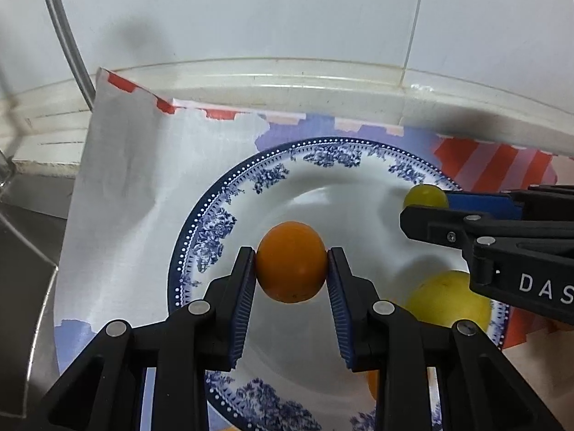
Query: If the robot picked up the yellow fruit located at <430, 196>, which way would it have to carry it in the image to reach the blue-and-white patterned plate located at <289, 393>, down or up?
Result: down
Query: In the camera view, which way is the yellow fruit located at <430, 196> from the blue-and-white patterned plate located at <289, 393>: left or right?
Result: right
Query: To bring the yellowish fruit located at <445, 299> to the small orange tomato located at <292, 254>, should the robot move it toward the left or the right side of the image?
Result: left
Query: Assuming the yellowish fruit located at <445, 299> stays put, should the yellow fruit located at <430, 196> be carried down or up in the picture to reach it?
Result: down
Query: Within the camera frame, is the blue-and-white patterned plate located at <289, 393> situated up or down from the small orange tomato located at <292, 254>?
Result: down
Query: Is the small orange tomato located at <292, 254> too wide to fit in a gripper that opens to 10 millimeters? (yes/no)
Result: yes
